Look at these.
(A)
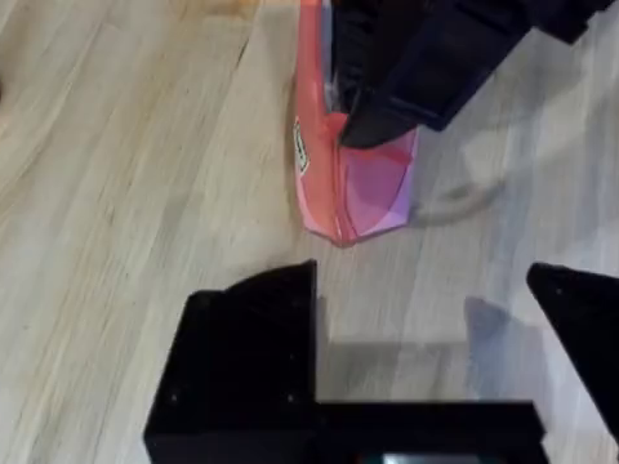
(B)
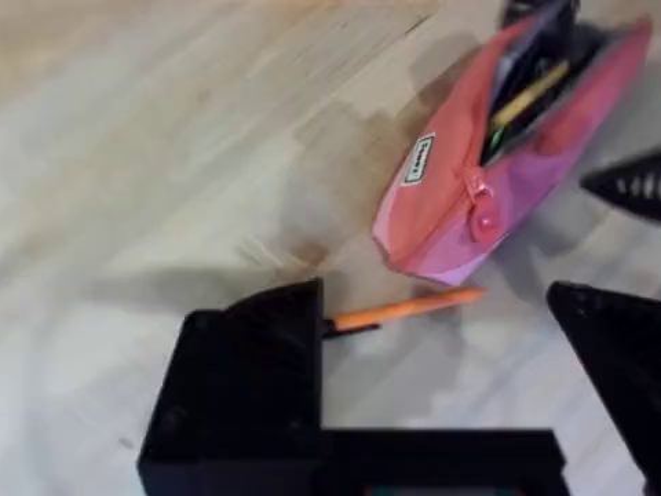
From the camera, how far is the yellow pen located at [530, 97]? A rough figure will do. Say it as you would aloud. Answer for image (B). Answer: Three hundred twenty-three millimetres
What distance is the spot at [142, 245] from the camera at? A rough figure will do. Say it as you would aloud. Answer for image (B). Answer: Three hundred thirty-two millimetres
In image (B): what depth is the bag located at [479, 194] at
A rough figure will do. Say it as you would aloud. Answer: Two hundred eighty-one millimetres
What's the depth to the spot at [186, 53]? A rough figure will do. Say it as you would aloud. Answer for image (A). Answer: Four hundred twelve millimetres
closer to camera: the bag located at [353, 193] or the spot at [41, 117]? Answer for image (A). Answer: The bag located at [353, 193]
